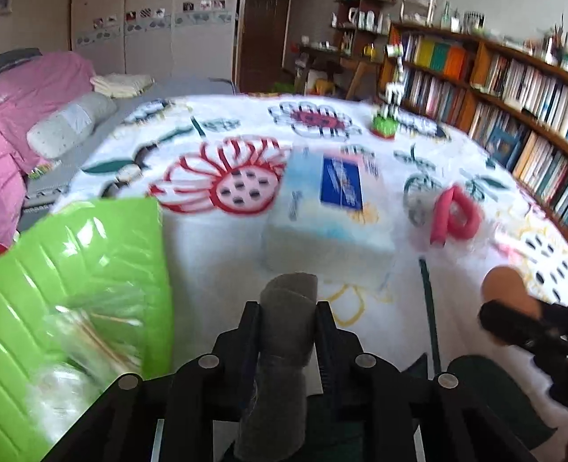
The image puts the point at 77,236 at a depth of 0.171m.
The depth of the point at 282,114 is 0.441m.
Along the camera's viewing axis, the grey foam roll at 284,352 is 0.103m out.
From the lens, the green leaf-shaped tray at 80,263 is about 0.173m away.
